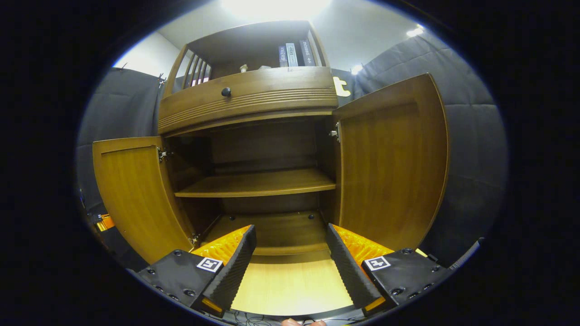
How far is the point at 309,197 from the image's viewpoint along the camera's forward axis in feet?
1.30

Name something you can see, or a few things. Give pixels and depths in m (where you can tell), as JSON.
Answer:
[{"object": "pale wooden board", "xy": [290, 285]}, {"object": "round knob", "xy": [225, 92], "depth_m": 0.150}, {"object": "brown wooden shoe cabinet", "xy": [247, 98], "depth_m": 0.160}]

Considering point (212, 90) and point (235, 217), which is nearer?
point (212, 90)

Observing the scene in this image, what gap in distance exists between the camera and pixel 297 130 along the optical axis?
1.132ft

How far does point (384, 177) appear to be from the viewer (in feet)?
0.33

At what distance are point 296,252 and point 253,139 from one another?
307 millimetres

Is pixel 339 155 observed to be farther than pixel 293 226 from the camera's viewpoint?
No

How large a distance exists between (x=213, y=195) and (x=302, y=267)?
0.23 metres

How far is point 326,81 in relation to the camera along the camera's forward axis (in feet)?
0.52

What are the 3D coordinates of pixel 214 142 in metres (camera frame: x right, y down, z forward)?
(-0.202, -0.072, 0.341)

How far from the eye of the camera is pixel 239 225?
332mm

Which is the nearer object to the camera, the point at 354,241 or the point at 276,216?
the point at 354,241

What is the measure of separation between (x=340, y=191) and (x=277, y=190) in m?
0.09

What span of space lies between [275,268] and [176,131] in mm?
340

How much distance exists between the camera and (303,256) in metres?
0.26

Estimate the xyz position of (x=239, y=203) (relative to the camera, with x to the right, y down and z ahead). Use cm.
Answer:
(-14.7, 11.8, 38.4)

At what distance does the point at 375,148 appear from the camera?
108 millimetres

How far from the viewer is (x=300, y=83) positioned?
0.524 ft
